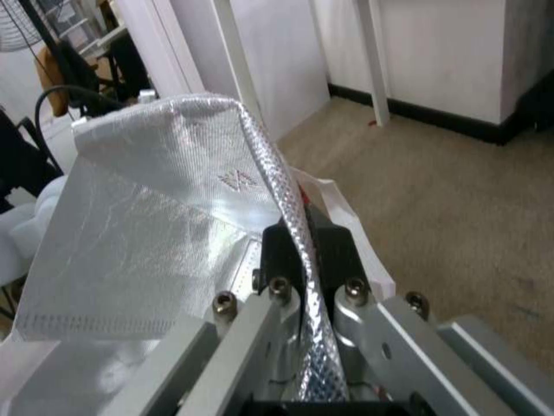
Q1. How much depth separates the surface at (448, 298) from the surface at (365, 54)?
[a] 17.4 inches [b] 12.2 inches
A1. [a]

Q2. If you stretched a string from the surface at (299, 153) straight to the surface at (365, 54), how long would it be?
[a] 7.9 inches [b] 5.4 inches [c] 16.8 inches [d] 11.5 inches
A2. [c]

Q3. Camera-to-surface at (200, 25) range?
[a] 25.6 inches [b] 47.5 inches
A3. [b]

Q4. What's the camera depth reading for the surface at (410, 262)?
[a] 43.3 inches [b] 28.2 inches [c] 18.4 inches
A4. [b]

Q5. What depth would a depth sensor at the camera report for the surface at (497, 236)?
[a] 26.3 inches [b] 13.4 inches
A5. [a]

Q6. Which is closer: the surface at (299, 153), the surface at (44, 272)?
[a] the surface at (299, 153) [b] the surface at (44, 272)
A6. [b]

